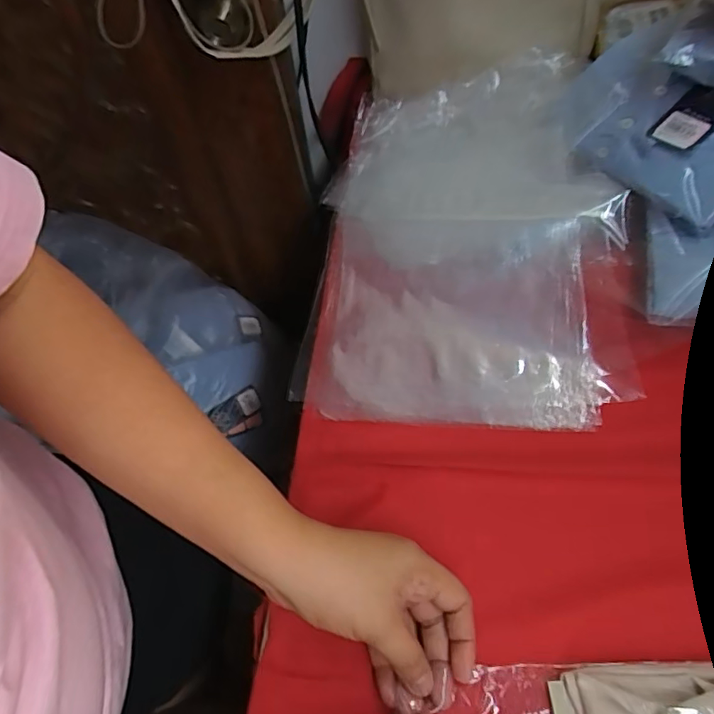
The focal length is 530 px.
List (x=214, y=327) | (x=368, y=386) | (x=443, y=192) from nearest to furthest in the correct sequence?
(x=368, y=386)
(x=443, y=192)
(x=214, y=327)

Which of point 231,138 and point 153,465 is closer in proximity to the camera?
point 153,465

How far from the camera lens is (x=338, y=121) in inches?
32.89

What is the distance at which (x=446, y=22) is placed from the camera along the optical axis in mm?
582

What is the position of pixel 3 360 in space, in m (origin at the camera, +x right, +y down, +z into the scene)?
(-0.198, 0.002, 0.294)

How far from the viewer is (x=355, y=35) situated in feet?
2.268

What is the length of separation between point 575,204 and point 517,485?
277mm

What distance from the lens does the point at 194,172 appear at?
0.804m

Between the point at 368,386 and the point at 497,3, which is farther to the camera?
the point at 497,3

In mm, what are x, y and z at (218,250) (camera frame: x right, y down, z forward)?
(-246, -189, 933)

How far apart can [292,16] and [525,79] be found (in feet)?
0.877

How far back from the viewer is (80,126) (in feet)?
2.408

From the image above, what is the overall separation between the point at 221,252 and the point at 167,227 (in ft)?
0.323

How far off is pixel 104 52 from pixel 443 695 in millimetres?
756

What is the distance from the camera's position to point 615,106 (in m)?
0.520

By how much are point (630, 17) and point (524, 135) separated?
0.235 meters

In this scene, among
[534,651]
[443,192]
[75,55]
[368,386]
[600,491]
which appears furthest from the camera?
[75,55]

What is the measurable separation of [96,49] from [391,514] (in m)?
0.644

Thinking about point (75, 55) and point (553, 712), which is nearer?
point (553, 712)

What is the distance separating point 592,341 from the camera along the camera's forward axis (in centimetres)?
46.5

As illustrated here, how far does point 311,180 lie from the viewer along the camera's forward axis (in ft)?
2.921

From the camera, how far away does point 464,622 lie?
1.131 ft

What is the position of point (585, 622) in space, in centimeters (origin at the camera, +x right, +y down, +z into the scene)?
(15.5, 18.1, 35.7)
